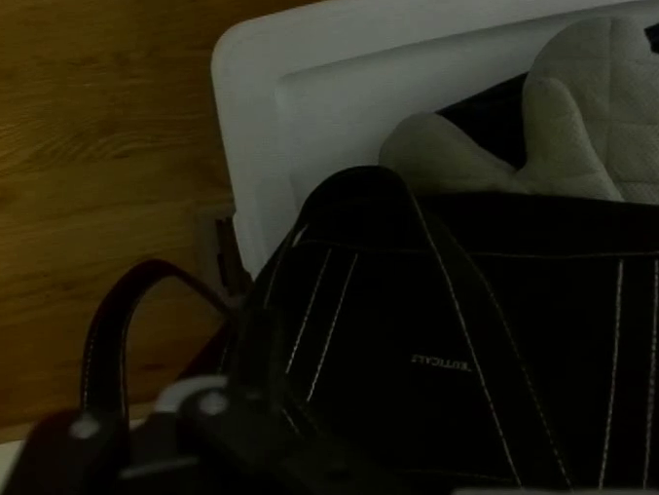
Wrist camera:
- point (x=8, y=381) vs point (x=375, y=127) closest: point (x=375, y=127)
- point (x=60, y=177) observed depth (centimeters): 82.1
- closer to camera (point (x=648, y=75) vs point (x=0, y=437)): point (x=648, y=75)
- camera depth of point (x=227, y=106) (centimeters): 67.0
- spatial distance point (x=227, y=106) to point (x=375, y=127) (centimeters): 14.1
- real distance point (x=8, y=381) to point (x=648, y=75) (centimeters): 76.1
- point (x=621, y=254) depth value (centimeters): 52.2
- point (x=0, y=437) distance from point (x=60, y=177) (centimeters): 32.1
